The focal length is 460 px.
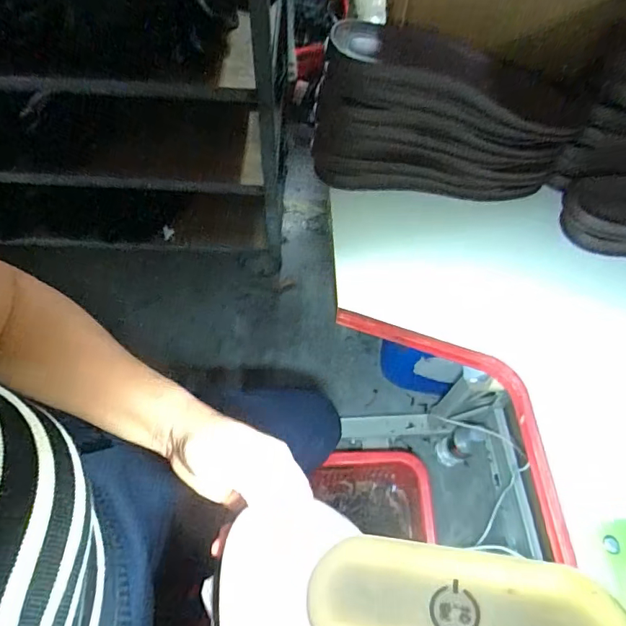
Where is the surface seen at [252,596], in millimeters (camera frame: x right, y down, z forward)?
(-38, 181, 291)

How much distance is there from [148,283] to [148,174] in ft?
1.223

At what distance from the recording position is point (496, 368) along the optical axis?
46.6 centimetres

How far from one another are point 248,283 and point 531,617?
3.942ft

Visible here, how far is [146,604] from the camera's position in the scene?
0.403 metres

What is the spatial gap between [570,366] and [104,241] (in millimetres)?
1114

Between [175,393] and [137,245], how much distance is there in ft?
3.144

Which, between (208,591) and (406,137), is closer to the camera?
(208,591)

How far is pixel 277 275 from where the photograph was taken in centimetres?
126.9

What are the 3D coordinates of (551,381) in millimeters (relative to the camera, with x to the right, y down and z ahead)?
(293, 85, 560)

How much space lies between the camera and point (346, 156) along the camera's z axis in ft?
1.722

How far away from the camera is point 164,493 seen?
516 mm

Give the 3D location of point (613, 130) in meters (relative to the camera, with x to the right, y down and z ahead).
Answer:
(0.330, -0.201, 0.500)

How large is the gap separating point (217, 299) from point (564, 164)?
95.0 cm

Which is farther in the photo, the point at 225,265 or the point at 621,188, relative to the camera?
the point at 225,265

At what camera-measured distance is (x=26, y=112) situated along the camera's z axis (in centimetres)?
86.1

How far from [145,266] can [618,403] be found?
3.634 ft

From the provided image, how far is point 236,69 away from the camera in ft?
2.787

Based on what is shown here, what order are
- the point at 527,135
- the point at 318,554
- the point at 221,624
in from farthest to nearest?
the point at 527,135
the point at 318,554
the point at 221,624

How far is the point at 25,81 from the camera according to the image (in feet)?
2.631

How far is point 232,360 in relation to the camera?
4.228 feet

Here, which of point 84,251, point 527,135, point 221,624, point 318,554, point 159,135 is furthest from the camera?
point 84,251

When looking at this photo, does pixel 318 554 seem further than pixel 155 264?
No
